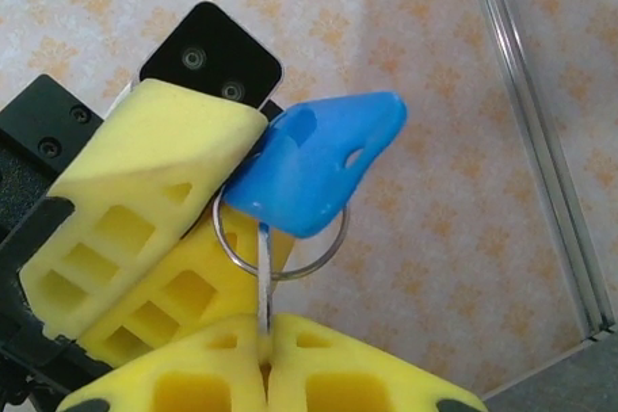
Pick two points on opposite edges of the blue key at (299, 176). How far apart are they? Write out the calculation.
Actual size ≈ 2.2 cm
Opposite edges: (265, 223), (359, 95)
Size in pixels = √((359 - 265)² + (223 - 95)²) = 159 px
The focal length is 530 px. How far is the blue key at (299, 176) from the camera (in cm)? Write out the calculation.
Depth = focal length × actual size / size in pixels = 530 × 2.2 / 159 = 7.3 cm
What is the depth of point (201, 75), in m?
0.187
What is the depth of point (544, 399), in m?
0.638
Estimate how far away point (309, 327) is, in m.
0.084
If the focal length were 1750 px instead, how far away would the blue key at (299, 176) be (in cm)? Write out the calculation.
Depth = focal length × actual size / size in pixels = 1750 × 2.2 / 159 = 24.2 cm
